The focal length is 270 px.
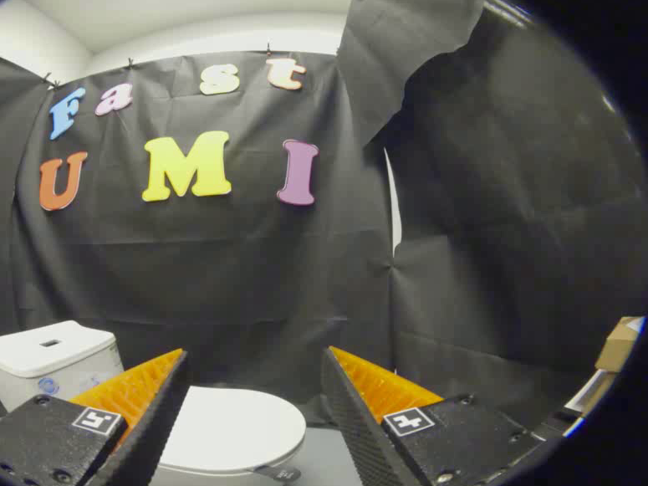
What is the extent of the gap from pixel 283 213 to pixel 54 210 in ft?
3.982

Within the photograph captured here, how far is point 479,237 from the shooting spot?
59.6 centimetres

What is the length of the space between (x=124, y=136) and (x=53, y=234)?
70.5cm

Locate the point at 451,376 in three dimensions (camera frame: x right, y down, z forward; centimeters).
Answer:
(38.7, 41.3, 60.2)

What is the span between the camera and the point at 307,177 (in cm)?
108.4

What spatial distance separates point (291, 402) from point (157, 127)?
1669mm

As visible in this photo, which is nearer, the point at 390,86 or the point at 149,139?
the point at 390,86

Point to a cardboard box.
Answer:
(617, 345)

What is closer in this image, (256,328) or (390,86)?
(390,86)

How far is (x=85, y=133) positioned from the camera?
87.8cm

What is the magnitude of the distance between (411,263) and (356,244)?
0.853 feet

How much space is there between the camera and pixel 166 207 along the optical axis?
0.997 m

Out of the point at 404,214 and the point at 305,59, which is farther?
the point at 305,59

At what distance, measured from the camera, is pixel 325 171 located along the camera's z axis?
3.617 ft

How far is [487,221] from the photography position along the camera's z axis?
561 millimetres

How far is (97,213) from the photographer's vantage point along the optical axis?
92.0cm

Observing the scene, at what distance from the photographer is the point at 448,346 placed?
65.0cm

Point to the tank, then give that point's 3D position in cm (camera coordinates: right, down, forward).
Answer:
(49, 357), at (-53.2, 27.7, 27.0)

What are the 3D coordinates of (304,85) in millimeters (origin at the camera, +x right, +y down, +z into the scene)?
(-41, -869, 1092)
